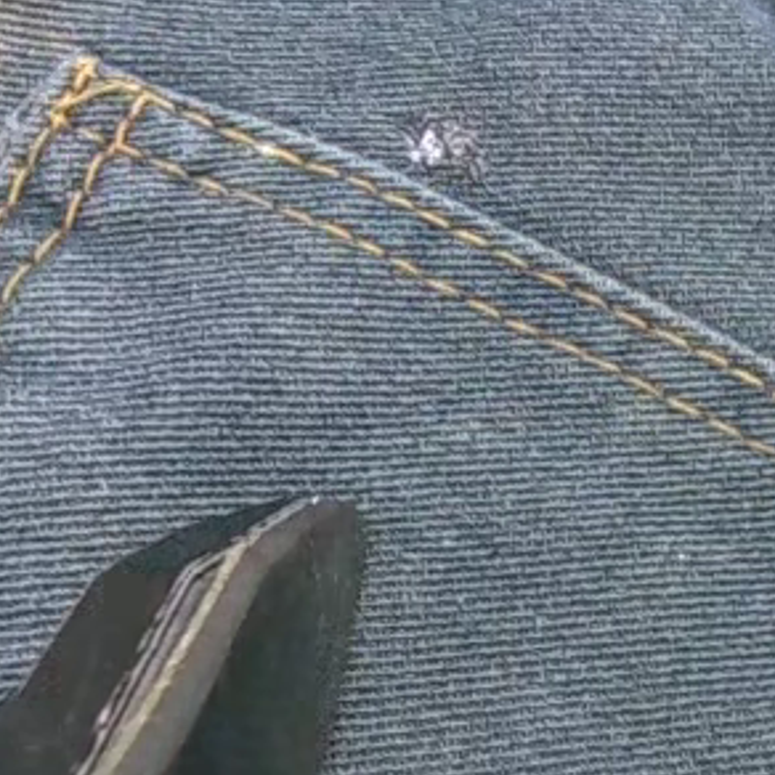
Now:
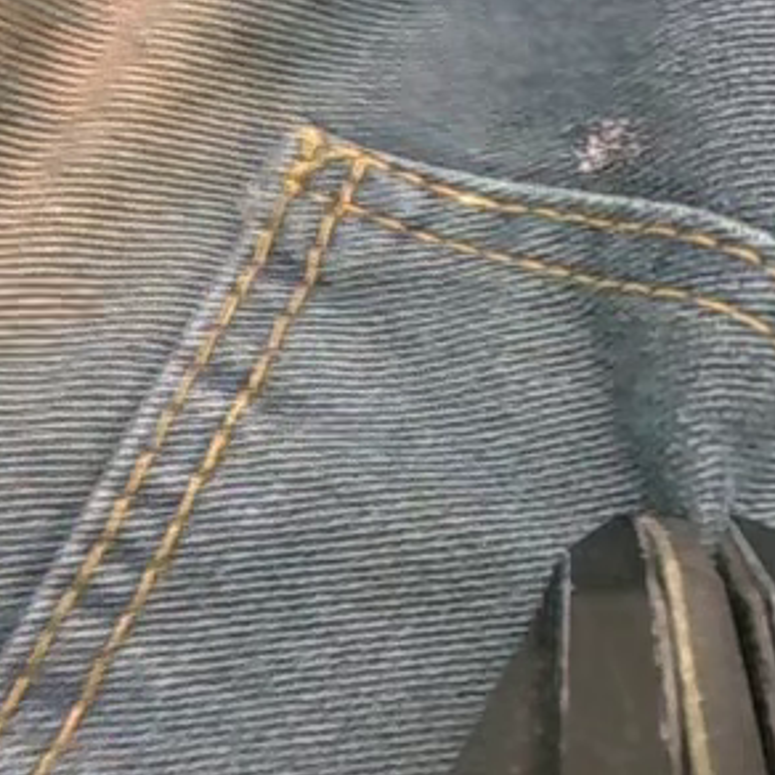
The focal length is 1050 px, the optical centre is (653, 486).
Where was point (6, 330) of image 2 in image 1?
out of view
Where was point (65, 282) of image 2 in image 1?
out of view
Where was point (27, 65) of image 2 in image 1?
out of view
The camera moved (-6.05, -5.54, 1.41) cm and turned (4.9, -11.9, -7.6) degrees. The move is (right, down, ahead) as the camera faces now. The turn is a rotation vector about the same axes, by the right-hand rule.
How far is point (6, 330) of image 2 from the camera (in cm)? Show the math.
In image 1: out of view, so can't triangulate
Depth by eye ≈ 10.5 cm
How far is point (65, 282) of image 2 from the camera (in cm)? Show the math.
In image 1: out of view, so can't triangulate
Depth by eye ≈ 10.7 cm
